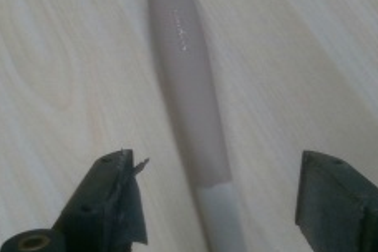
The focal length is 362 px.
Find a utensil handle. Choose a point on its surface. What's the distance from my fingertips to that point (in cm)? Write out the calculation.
Where the fingertips would meet: pixel (211, 173), depth ≈ 11.2 cm
Utensil handle: pixel (194, 112), depth ≈ 16.7 cm
Forward = object depth − fingertip depth = 16.7 − 11.2 = 5.5 cm
Right of the fingertips ≈ -0.4 cm
Down from the fingertips ≈ -2.5 cm
Straight-line distance = √(forward² + right² + down²) = √(5.5² + (-0.4)² + (-2.5)²) = 6.1 cm
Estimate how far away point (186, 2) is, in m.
0.184
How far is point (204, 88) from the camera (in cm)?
17.0
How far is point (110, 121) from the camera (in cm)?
16.7
